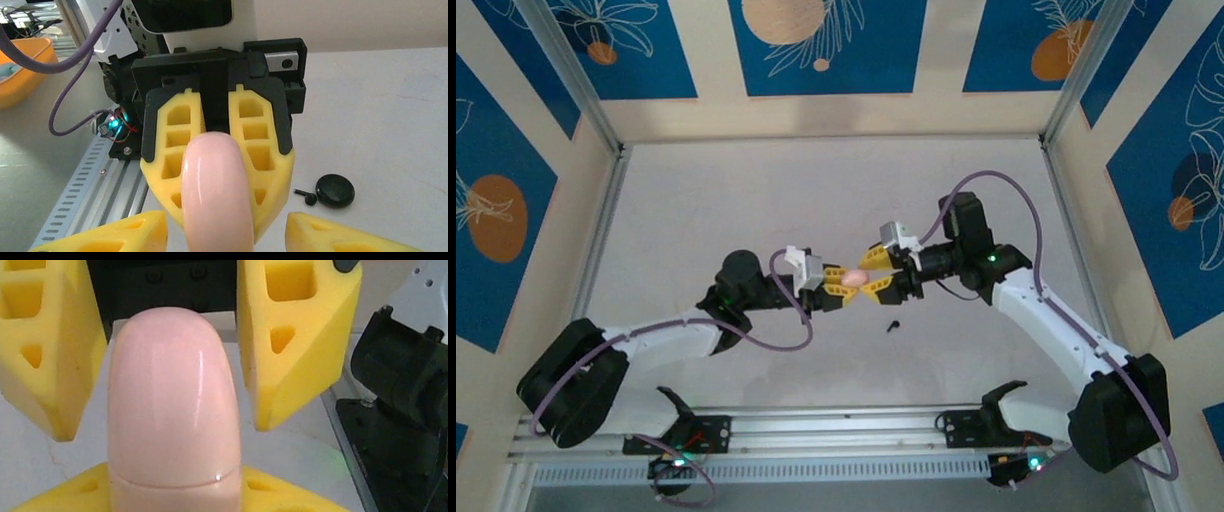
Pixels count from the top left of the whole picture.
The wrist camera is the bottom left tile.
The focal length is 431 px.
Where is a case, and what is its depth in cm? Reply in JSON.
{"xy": [170, 432], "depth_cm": 5.6}
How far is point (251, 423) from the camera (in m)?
0.47
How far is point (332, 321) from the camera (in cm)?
8.9
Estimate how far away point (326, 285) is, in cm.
9.2
